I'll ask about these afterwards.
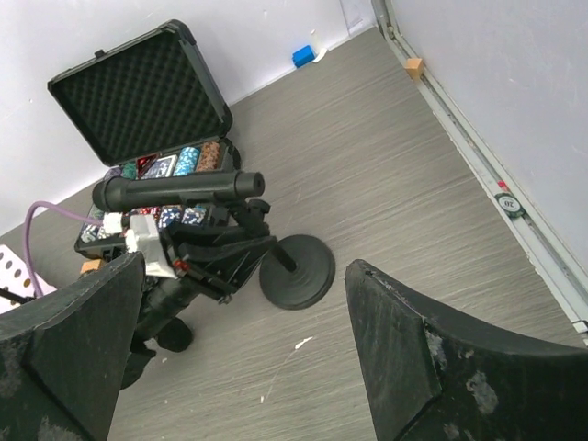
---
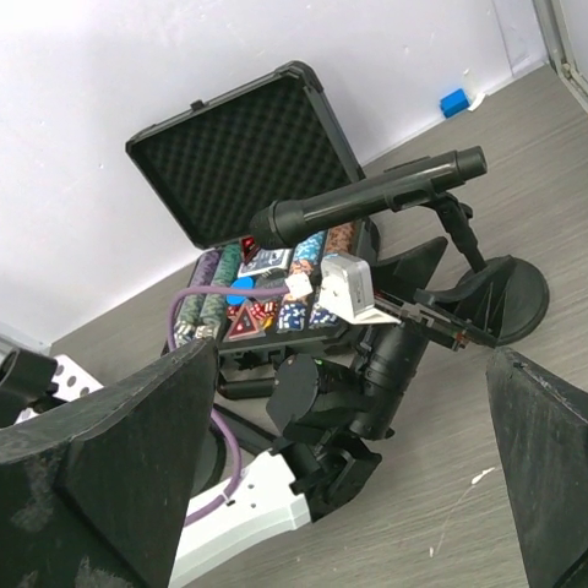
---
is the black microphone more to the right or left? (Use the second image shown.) Right
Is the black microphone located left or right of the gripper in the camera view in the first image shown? Left
